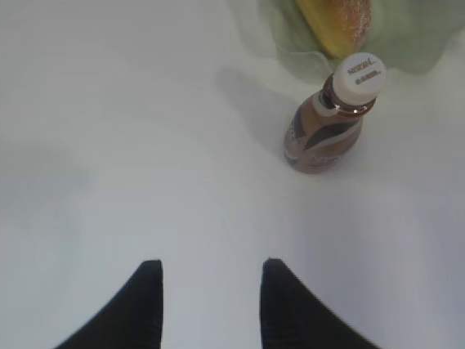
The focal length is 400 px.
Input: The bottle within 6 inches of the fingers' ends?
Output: No
